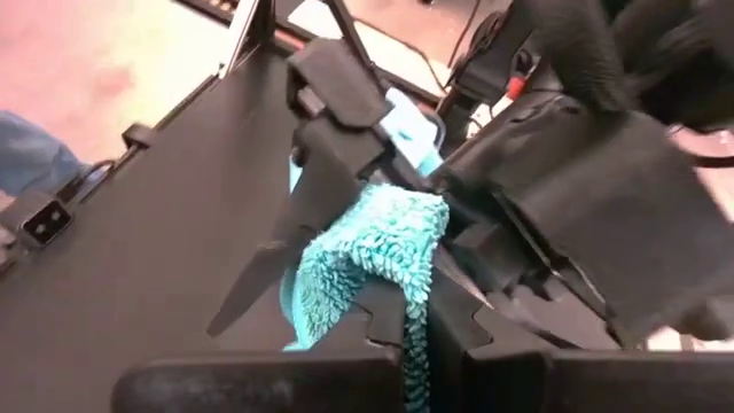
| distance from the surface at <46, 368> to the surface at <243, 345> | 18 centimetres |
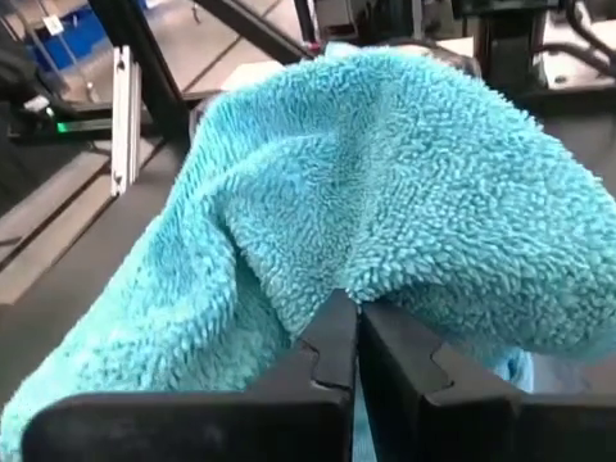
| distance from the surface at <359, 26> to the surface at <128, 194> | 243 centimetres |
